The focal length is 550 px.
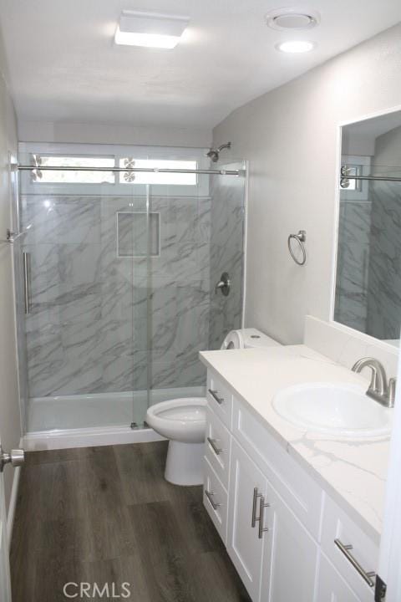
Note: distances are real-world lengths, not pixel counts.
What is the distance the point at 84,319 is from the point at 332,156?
7.76ft

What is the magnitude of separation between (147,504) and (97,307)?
5.52ft

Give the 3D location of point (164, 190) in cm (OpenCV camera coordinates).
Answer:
(-23, -73, 364)

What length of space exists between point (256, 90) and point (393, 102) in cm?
124

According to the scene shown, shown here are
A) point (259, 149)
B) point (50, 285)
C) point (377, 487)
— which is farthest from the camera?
point (50, 285)

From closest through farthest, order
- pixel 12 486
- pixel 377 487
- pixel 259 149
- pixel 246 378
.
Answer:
pixel 377 487 < pixel 246 378 < pixel 12 486 < pixel 259 149

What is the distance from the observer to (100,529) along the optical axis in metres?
2.63

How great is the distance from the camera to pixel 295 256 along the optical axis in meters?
2.87

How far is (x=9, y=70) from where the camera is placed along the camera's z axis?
275 centimetres

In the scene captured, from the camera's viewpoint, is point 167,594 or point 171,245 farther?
point 171,245

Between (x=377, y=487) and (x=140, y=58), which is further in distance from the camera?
(x=140, y=58)

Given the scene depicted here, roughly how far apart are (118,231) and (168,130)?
1.04 meters

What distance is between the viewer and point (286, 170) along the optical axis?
2.94 meters

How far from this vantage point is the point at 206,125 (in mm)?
4254

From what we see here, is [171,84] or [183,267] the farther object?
[183,267]

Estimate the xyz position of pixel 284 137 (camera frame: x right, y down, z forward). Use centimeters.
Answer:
(45, -88, 295)

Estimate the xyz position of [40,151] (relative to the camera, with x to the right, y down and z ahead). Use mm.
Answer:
(-1212, -1129, 4168)

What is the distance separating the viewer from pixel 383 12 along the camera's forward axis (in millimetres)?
1873

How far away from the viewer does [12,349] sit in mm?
3004

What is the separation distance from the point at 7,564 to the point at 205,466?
1.27m

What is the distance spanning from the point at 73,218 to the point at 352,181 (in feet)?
7.46

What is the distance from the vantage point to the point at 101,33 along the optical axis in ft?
7.17

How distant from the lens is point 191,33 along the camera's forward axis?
7.09ft
